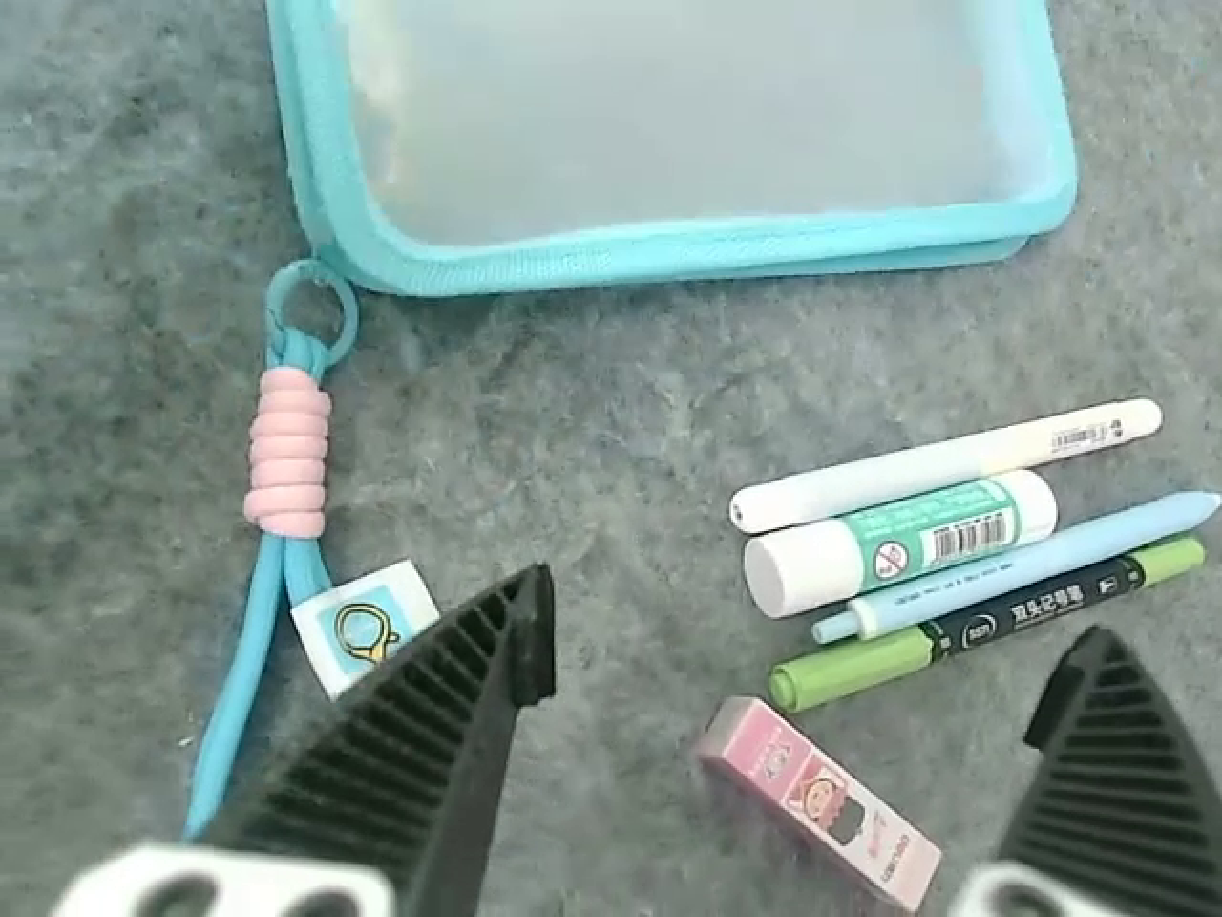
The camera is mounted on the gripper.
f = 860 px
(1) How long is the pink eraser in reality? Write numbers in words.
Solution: six centimetres
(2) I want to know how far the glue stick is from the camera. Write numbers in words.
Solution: twenty-one centimetres
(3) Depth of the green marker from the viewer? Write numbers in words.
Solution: twenty-two centimetres
